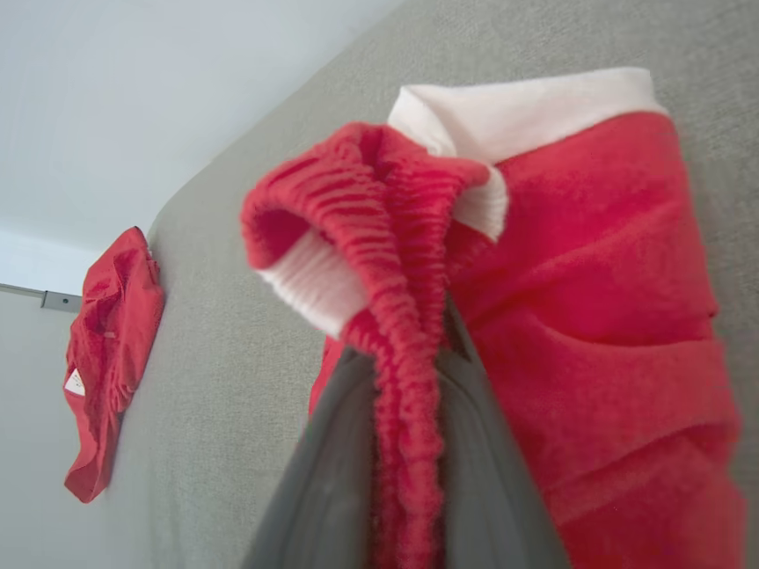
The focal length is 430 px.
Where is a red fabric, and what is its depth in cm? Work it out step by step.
Position in the image: (113, 328)
Endpoints: (68, 488), (141, 233)
Span in pixels = √((141 - 68)² + (488 - 233)²) = 265 px
True span ≈ 31.4 cm
Distance = focal length · true span / span in pixels = 430 · 31.4 / 265 = 51.0 cm
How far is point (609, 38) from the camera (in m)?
0.181
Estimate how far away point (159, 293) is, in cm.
45.8
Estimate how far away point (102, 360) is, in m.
0.478
